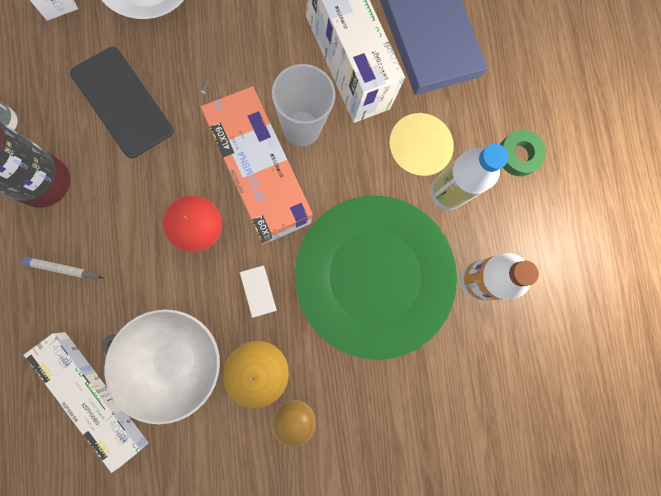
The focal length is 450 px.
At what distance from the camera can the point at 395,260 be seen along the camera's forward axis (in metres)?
0.652

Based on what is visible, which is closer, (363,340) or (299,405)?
(299,405)

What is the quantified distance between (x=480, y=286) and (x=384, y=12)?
0.451 m

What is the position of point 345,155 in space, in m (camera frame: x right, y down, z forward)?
(0.023, -0.139, 0.672)

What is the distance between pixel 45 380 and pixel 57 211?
0.226 meters

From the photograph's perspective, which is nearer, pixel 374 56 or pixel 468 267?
pixel 374 56

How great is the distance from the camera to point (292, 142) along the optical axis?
65.9 centimetres

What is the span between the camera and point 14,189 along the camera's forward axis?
54.1 centimetres

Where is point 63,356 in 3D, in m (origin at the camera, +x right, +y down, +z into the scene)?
(-0.336, 0.136, 0.564)

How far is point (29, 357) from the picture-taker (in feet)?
1.839

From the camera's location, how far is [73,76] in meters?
0.643

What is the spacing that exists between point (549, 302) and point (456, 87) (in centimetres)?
35.9

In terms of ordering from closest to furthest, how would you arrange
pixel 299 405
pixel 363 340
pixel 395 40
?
pixel 299 405, pixel 363 340, pixel 395 40

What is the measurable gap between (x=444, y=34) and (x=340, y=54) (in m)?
0.185

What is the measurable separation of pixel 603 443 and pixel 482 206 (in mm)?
382

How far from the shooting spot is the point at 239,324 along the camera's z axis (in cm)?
62.3

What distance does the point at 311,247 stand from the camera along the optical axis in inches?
24.97

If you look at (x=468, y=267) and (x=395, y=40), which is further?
(x=395, y=40)

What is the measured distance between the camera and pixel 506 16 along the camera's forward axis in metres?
0.730

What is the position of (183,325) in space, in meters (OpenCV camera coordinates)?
(-0.197, 0.103, 0.599)

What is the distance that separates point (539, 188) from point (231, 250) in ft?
1.557

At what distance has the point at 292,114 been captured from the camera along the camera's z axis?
26.34 inches

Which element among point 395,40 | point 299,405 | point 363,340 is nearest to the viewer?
point 299,405
